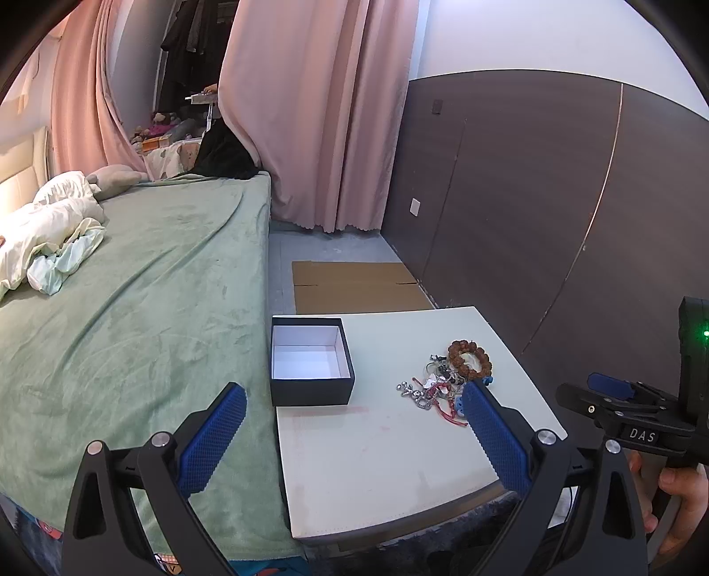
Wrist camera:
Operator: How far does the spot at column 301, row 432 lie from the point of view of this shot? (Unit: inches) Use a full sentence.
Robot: From the viewpoint of this photo, the spot at column 301, row 432 is 12.3 inches away.
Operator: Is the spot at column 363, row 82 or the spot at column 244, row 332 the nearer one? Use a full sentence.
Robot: Depth-wise, of the spot at column 363, row 82 and the spot at column 244, row 332, the nearer is the spot at column 244, row 332.
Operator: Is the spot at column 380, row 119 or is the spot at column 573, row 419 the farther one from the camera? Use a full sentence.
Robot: Between the spot at column 380, row 119 and the spot at column 573, row 419, the object deeper in the scene is the spot at column 380, row 119.
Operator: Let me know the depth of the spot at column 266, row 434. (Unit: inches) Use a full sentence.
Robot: In this image, the depth of the spot at column 266, row 434 is roughly 11.9 inches.
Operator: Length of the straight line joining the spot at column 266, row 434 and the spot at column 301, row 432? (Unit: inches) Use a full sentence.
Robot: The Euclidean distance from the spot at column 266, row 434 to the spot at column 301, row 432 measures 1.8 inches.
